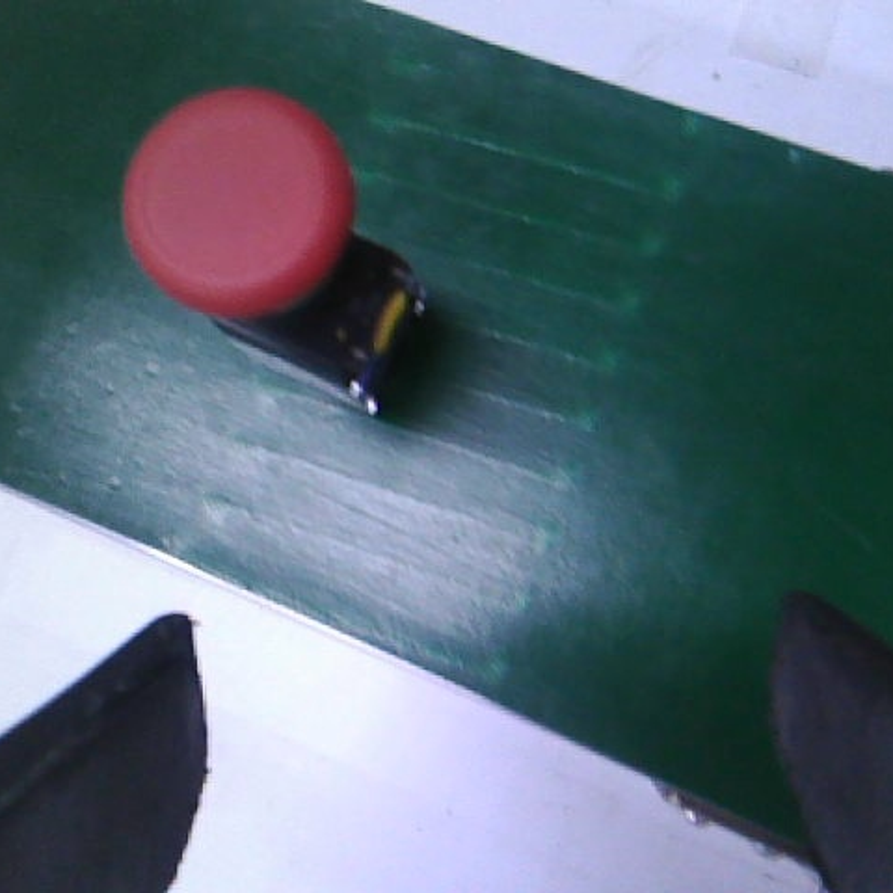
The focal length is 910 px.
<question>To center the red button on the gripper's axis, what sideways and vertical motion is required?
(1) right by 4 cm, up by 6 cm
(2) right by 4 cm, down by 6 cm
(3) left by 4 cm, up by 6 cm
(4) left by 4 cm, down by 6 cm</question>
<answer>3</answer>
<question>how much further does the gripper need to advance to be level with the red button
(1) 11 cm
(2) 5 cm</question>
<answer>2</answer>
